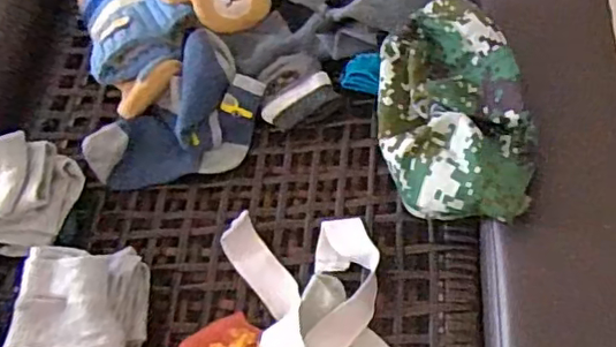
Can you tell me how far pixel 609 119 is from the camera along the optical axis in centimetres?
53.3

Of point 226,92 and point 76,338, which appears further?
point 226,92

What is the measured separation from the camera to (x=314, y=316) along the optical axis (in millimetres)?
560

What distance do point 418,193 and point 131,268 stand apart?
261 millimetres

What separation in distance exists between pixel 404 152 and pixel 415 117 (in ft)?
0.160

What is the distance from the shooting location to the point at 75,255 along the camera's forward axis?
59.9 cm

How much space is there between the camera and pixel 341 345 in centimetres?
55.0

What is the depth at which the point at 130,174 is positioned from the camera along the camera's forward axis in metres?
0.687

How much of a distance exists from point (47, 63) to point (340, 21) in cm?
34.8

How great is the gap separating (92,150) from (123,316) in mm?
173

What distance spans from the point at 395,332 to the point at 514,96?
229mm

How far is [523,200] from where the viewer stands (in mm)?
496

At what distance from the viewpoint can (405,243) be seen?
591mm

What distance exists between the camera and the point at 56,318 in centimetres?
57.6

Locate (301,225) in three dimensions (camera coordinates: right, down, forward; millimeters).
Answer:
(-3, 50, 645)

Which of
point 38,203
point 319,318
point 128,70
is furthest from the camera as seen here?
point 128,70

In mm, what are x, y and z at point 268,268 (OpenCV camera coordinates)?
(-32, 86, 617)

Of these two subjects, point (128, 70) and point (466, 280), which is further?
point (128, 70)

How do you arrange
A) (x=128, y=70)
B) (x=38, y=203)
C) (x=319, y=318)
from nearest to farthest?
(x=319, y=318) < (x=38, y=203) < (x=128, y=70)

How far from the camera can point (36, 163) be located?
65.1 centimetres

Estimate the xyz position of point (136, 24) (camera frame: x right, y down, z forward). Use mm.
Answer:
(-173, -156, 712)

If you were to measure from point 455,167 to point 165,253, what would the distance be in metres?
0.309

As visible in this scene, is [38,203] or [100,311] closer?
[100,311]
